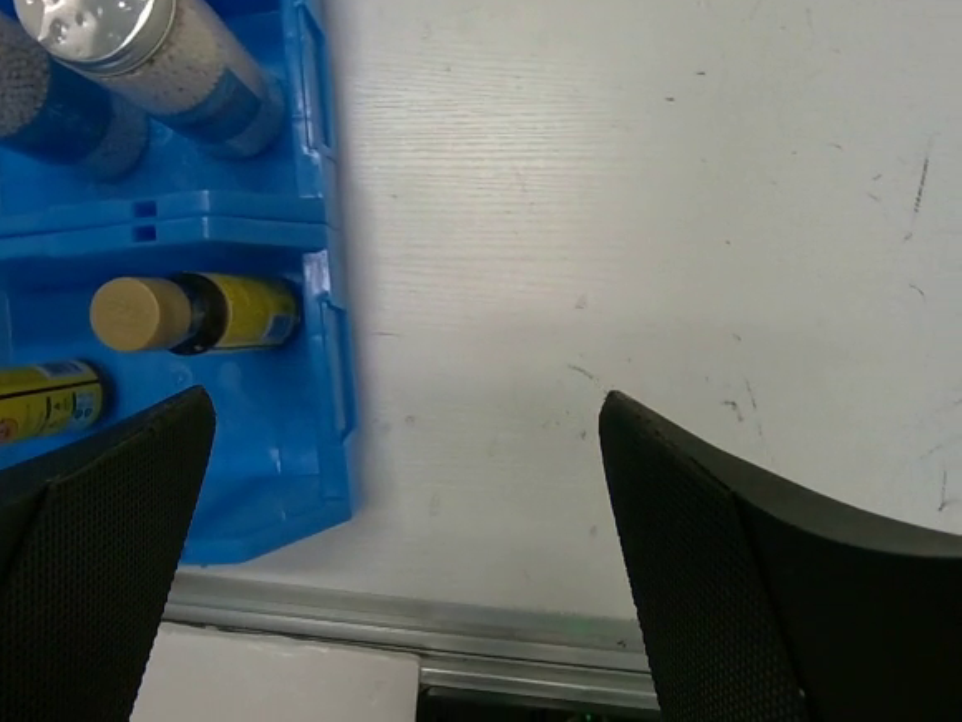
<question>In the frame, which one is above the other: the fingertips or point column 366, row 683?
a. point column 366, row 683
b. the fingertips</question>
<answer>b. the fingertips</answer>
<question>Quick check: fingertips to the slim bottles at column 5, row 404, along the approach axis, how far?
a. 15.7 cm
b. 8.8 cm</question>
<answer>b. 8.8 cm</answer>
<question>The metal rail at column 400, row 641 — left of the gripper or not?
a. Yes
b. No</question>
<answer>a. Yes</answer>
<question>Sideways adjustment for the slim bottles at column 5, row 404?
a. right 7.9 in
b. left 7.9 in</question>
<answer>b. left 7.9 in</answer>
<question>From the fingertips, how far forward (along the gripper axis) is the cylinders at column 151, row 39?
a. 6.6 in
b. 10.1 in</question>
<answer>a. 6.6 in</answer>
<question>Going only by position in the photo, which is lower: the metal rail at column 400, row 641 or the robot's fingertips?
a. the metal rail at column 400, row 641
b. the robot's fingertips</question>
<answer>a. the metal rail at column 400, row 641</answer>
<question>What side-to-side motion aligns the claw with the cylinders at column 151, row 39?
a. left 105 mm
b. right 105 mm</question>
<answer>a. left 105 mm</answer>
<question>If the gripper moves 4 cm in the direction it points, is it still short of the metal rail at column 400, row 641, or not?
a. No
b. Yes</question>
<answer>a. No</answer>
